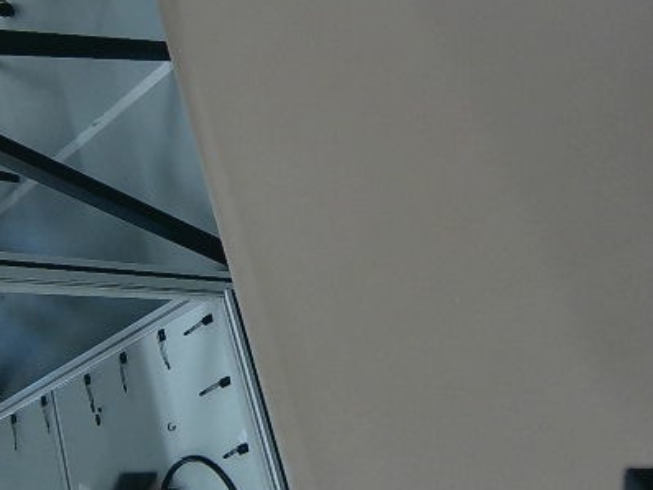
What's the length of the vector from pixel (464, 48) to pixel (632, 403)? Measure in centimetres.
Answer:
24.1 centimeters
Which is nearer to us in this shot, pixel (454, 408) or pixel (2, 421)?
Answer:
Pixel (454, 408)
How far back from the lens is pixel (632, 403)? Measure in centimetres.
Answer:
42.2 centimeters
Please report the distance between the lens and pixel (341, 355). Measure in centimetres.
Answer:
52.7 centimeters
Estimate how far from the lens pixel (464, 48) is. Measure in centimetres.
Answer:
49.7 centimeters
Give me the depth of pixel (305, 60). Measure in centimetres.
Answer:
57.4 centimeters
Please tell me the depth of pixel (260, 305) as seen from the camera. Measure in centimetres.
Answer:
57.0 centimeters
